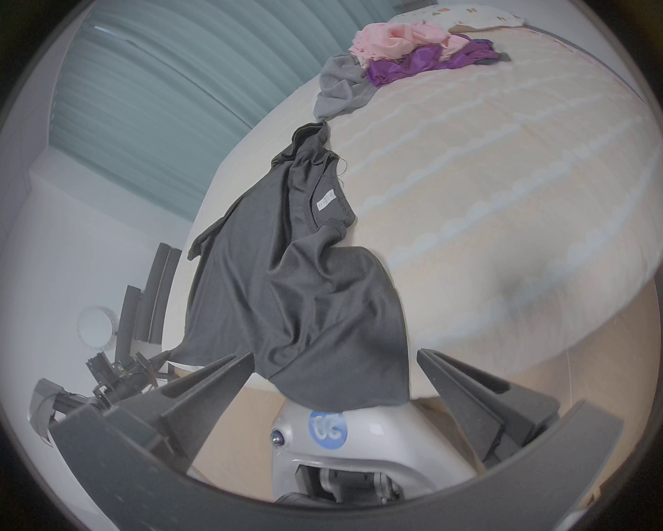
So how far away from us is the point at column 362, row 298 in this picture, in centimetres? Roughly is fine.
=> 16 centimetres.
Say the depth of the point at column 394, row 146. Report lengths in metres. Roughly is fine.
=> 0.21 metres.
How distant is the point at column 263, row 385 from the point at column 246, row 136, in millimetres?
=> 1454 millimetres.
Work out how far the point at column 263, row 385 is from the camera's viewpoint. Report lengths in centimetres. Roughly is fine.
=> 22 centimetres.
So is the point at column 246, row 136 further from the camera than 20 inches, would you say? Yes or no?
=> Yes.
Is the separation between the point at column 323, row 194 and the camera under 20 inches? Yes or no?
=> Yes.
